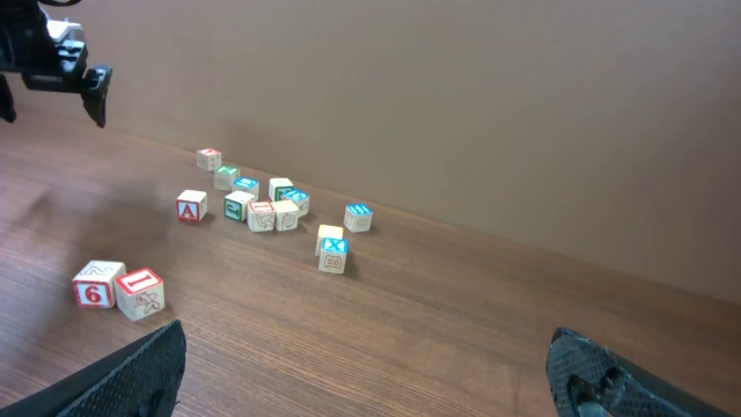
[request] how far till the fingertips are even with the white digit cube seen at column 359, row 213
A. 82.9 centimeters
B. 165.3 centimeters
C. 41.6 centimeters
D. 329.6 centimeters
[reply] C
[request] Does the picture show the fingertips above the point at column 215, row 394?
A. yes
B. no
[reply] A
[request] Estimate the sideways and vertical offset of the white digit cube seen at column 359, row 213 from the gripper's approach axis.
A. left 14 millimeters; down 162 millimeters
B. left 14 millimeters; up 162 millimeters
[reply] A
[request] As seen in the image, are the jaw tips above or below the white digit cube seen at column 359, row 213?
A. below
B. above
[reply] A
